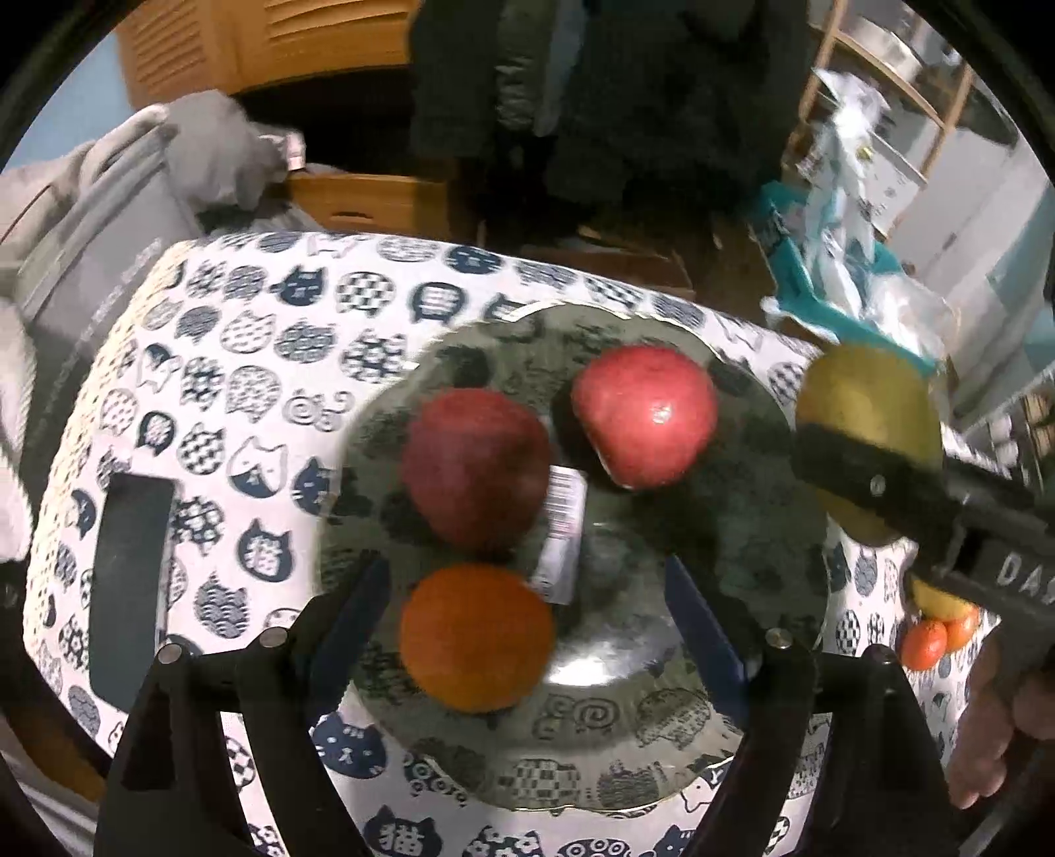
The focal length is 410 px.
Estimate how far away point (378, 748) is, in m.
0.151
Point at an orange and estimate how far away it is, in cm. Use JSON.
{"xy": [478, 635], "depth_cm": 13.8}
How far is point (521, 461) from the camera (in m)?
0.170
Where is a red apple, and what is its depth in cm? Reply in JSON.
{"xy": [643, 403], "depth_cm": 16.6}
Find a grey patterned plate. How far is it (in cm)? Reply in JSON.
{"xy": [620, 724], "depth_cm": 17.2}
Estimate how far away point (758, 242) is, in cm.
41.9
